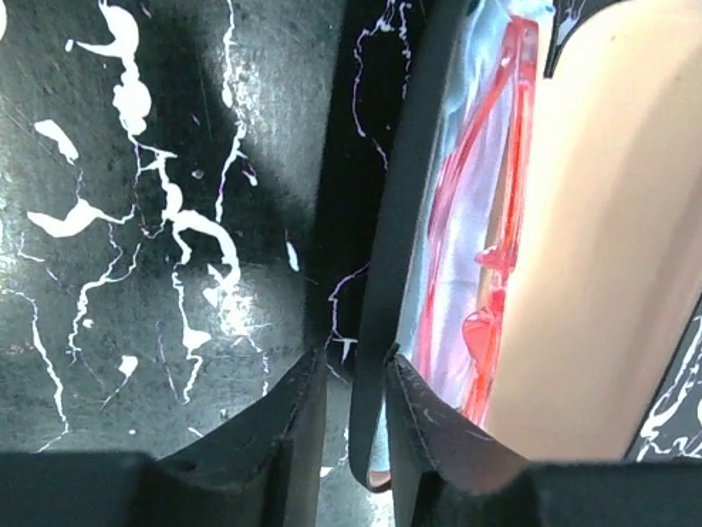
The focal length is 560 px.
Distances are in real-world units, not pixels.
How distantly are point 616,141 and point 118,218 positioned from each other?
0.548ft

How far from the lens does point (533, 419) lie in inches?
8.79

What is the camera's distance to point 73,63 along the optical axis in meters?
0.131

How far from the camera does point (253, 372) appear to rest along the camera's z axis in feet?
0.604

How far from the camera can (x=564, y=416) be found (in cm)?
22.5

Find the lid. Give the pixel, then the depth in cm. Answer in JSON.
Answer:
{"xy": [630, 205], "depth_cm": 20.8}

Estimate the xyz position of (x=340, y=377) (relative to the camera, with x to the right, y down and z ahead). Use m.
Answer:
(-0.004, 0.041, 0.198)

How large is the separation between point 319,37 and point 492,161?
0.193 feet

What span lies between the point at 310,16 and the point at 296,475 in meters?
0.113

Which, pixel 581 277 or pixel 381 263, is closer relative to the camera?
pixel 381 263

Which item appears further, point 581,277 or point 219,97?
point 581,277

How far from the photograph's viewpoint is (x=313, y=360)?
0.455ft

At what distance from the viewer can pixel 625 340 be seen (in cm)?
22.2

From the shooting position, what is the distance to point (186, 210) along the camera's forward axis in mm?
154

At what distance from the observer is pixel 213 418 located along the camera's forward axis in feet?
0.610

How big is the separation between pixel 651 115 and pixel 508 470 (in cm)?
17.2

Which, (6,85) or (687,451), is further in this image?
(687,451)

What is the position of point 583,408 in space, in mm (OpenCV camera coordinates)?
(97, 60, 225)
